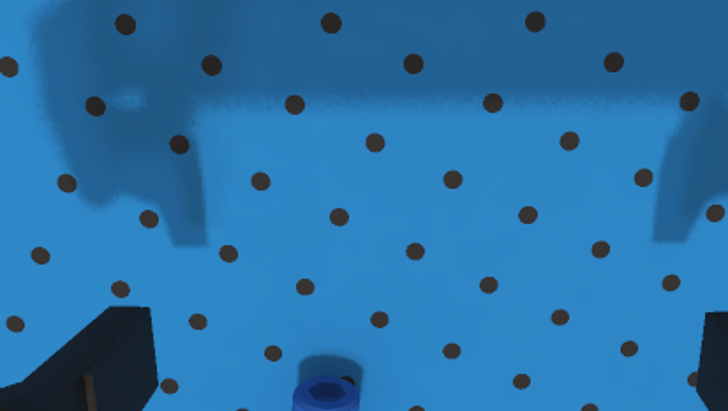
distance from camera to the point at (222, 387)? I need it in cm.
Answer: 17.6cm.
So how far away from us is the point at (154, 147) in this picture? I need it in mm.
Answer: 159mm.
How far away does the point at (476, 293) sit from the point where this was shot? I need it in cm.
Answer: 16.5cm.
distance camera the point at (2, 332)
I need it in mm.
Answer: 175mm.
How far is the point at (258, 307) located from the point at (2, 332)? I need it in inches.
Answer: 2.4in.
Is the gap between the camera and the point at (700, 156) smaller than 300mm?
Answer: Yes.
